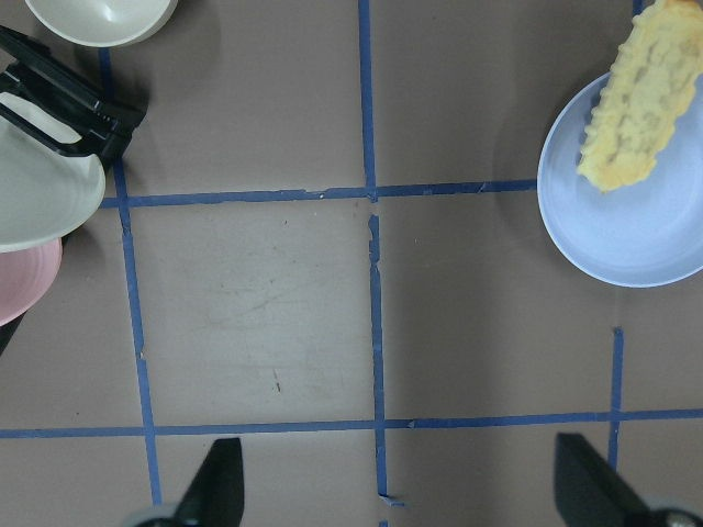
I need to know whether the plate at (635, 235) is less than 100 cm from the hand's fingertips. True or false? true
